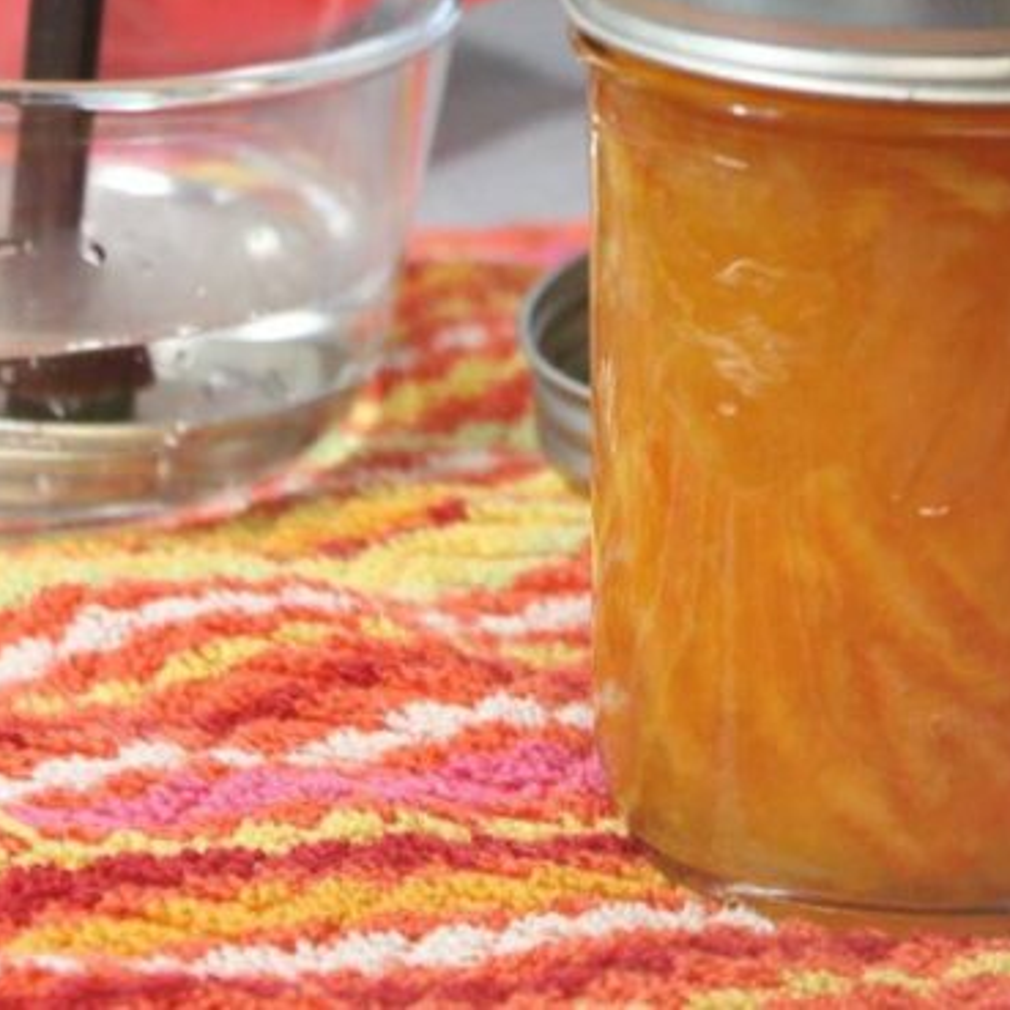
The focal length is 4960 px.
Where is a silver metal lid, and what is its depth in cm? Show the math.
Position in the image: (562, 365)
Endpoints: (557, 269), (570, 480)
Size in the image = sqrt((570 - 557)^2 + (480 - 269)^2) = 211 px
Real size ≈ 2.6 cm
Distance from the camera = focal length * real size / size in the image = 4960 * 2.6 / 211 = 61.1 cm
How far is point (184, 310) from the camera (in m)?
0.590
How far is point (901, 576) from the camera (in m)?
0.477
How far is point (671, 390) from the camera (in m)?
0.484
